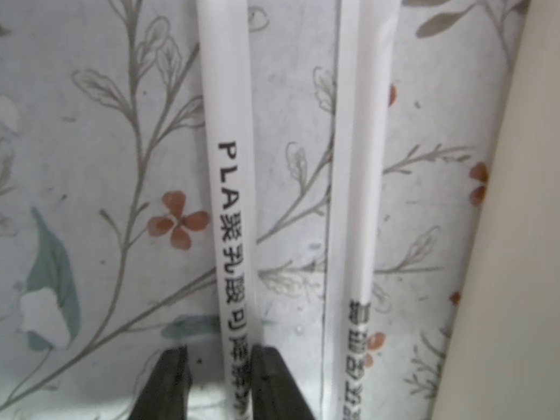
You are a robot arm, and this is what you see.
Seen from the camera, pixel (536, 86) lies at a depth of 9.1 cm.
The estimated depth of pixel (174, 7) from the camera is 7.0 cm.
A string stretched from pixel (165, 307) to pixel (536, 86) would measure 10.1 cm.
Relative to the camera, pixel (488, 181) sits at a depth of 10.2 cm.
The camera sees pixel (510, 131) at a depth of 9.6 cm.
The distance from the camera to pixel (165, 307) is 8.9 cm.
